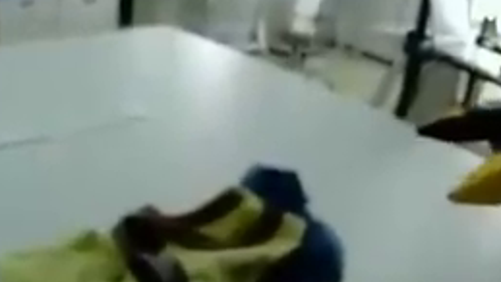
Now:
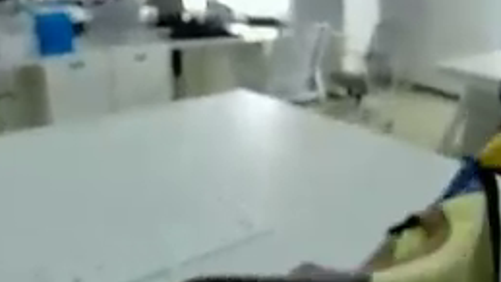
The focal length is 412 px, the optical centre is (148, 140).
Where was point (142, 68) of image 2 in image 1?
[89, 10]
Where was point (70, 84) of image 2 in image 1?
[19, 20]
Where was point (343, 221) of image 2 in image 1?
[211, 118]
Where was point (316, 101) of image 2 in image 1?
[256, 52]
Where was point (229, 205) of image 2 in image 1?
[117, 101]
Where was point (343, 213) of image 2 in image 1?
[214, 113]
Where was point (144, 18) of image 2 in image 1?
out of view
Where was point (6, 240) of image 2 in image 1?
out of view
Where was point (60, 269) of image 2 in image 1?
out of view
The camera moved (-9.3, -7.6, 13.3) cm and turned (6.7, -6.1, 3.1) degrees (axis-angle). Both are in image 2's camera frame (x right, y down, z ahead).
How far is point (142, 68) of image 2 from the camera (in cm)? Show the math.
In image 1: (89, 10)
Lens distortion: too large to triangulate
Depth by eye ≈ 246.4 cm
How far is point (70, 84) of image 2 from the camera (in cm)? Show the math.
In image 1: (19, 20)
Lens distortion: too large to triangulate
Depth by eye ≈ 226.0 cm
